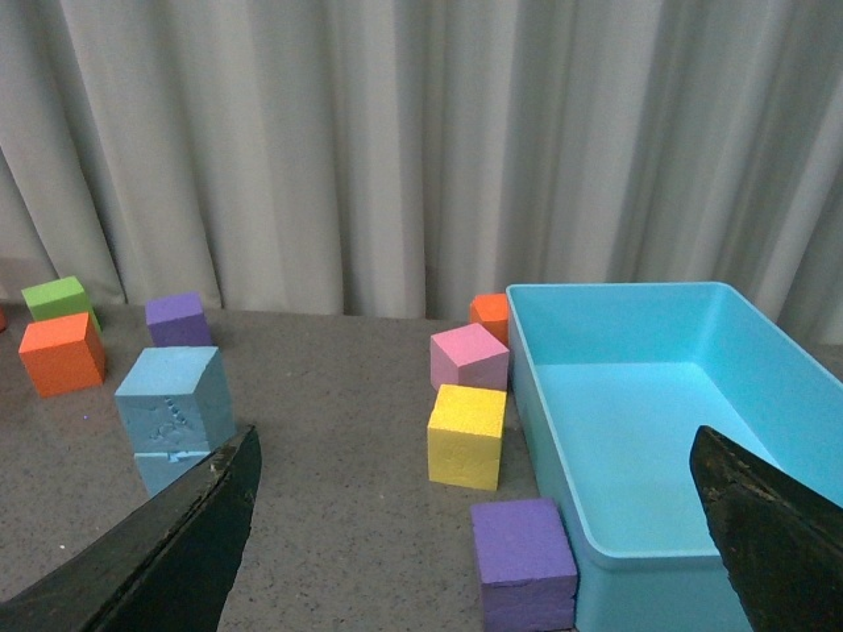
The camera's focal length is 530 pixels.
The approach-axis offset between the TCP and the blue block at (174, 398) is 220 mm.
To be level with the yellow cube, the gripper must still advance 256 mm.
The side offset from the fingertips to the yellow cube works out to 27 mm to the right.
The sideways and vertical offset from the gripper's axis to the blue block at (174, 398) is 186 mm to the left and 165 mm down.
